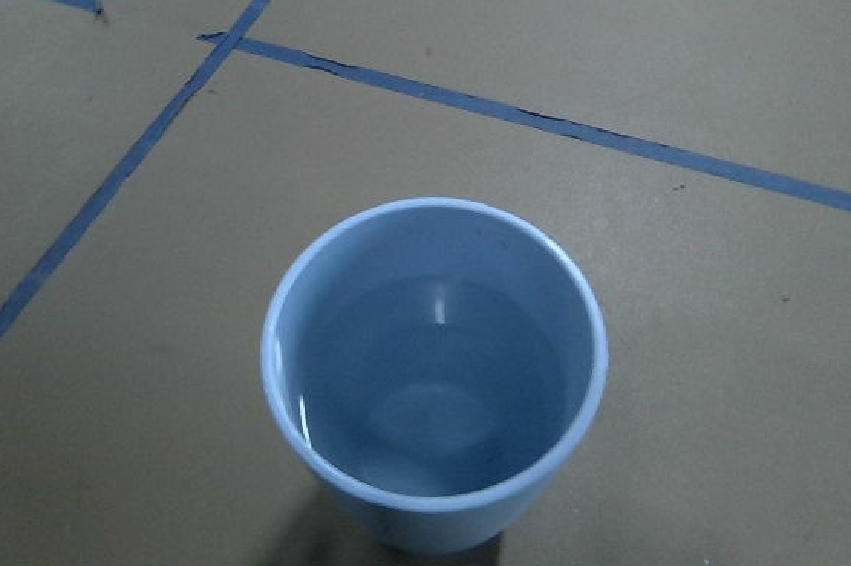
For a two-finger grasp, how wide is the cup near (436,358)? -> 8 centimetres.
